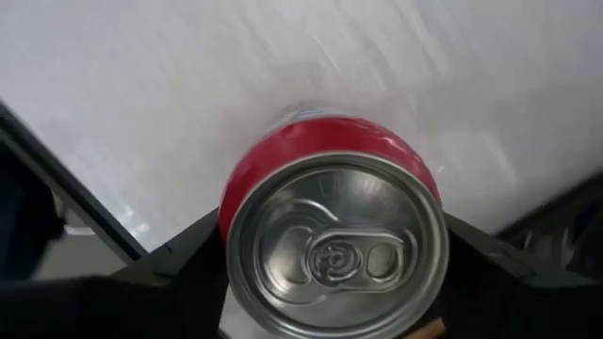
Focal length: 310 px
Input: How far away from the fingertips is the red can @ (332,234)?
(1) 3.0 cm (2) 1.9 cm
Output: 1
